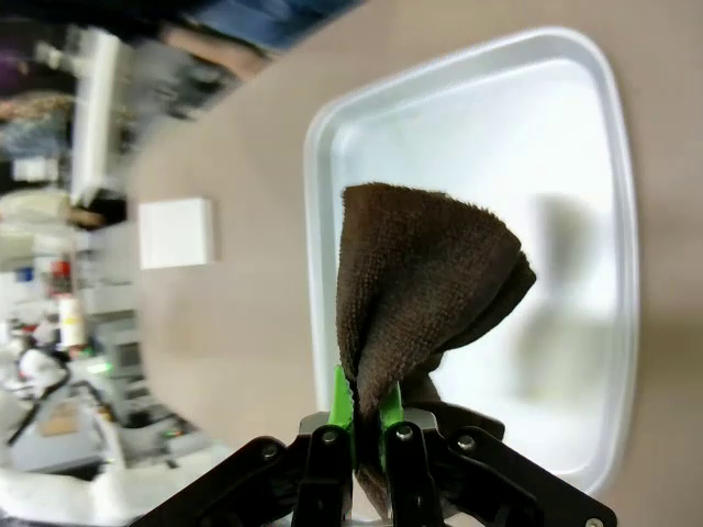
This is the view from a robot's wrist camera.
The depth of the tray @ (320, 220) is 0.408 m.
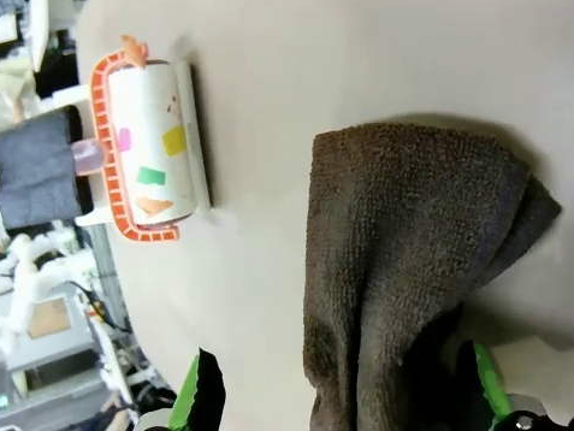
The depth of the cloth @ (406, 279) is 0.122 m.
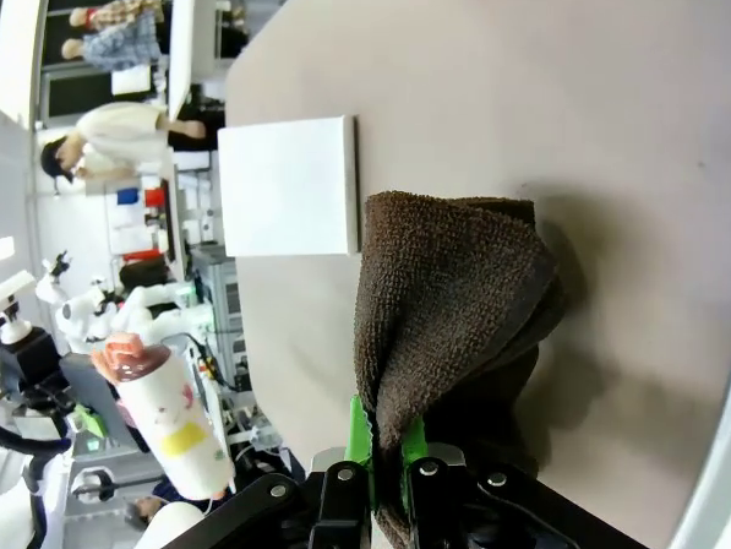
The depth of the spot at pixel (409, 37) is 0.258 m.
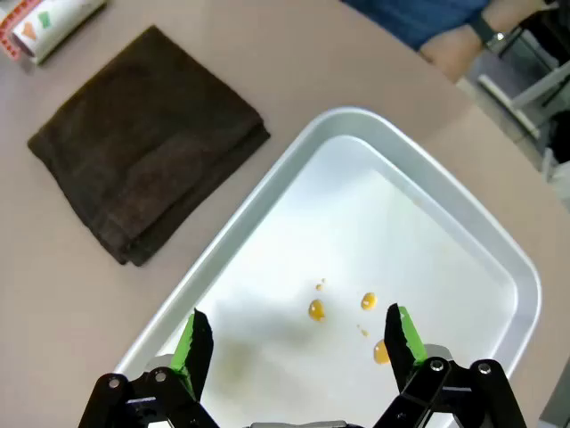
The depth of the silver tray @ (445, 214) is 0.278 m.
